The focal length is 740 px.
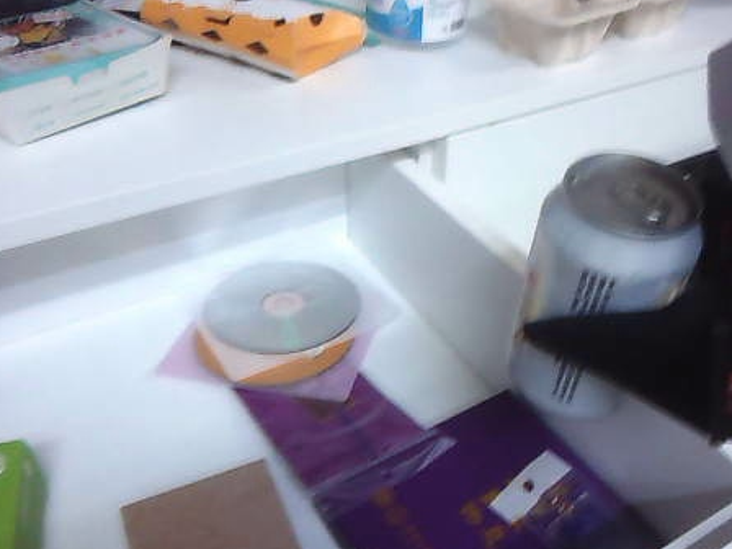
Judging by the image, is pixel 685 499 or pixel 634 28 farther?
pixel 634 28

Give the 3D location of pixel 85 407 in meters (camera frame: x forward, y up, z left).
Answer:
(0.512, -0.090, 0.187)

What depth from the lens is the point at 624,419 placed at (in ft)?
1.308

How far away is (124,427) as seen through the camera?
19.59 inches

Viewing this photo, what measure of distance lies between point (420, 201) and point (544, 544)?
0.249 meters

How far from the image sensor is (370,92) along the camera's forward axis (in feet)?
1.816

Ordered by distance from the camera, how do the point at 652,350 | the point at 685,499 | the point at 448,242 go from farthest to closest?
the point at 448,242 → the point at 685,499 → the point at 652,350

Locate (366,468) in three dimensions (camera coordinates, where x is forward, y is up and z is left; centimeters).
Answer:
(44.6, -11.7, 0.0)

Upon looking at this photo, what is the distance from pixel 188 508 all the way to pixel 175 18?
1.189ft

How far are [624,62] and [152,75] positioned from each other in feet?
1.215

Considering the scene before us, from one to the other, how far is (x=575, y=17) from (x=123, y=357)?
0.419m

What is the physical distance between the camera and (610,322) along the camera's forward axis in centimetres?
28.3

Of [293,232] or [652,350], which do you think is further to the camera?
[293,232]

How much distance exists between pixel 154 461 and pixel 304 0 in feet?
1.162

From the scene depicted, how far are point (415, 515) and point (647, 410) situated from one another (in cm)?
14.1

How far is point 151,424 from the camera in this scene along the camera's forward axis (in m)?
0.498

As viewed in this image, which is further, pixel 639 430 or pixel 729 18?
pixel 729 18

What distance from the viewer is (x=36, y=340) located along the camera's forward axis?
563 millimetres

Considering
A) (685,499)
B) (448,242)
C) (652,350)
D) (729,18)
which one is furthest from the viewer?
(729,18)

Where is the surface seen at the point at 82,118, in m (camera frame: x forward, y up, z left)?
(0.497, 0.100, 0.181)

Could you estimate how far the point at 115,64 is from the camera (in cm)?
49.1

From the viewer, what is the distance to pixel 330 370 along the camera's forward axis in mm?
528

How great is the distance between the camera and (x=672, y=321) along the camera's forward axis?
10.48 inches
